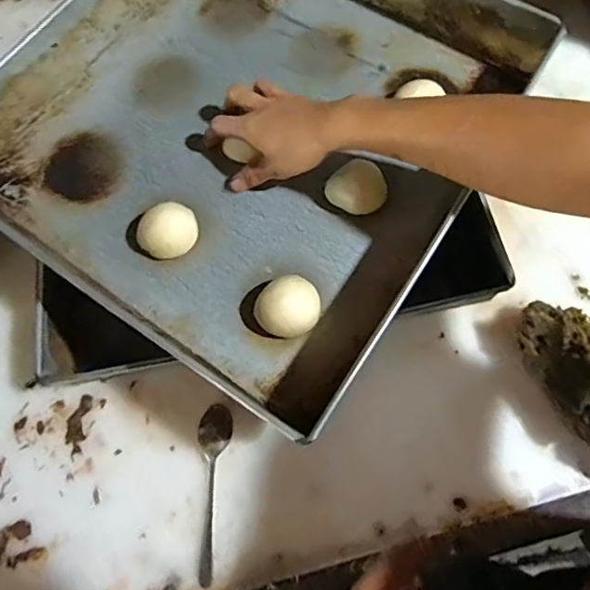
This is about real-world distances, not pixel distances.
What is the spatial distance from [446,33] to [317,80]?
0.14 metres

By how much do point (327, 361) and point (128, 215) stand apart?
0.732 ft

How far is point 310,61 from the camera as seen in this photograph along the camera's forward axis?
51.3 cm

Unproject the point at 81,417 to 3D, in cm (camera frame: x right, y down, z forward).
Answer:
(-19.1, 10.6, 50.1)

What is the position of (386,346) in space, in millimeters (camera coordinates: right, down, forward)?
(85, 45, 492)

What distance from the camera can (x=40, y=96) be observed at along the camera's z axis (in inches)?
19.79

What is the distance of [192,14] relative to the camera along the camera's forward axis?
543 mm

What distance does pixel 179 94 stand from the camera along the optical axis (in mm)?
516

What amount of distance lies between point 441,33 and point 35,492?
570mm

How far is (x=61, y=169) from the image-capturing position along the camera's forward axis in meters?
0.51

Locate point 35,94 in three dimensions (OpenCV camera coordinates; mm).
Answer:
(-254, -197, 497)

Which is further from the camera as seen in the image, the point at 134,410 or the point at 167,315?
the point at 134,410

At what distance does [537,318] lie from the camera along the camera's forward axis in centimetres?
43.7

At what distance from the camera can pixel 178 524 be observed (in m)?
0.47

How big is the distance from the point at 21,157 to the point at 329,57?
1.062ft

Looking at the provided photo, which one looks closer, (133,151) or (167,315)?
(167,315)

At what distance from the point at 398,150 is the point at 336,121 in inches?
2.13

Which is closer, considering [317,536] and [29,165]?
[317,536]

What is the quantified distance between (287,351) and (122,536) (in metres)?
0.20

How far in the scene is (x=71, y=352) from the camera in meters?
0.50

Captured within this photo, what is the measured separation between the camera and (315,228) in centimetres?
46.6
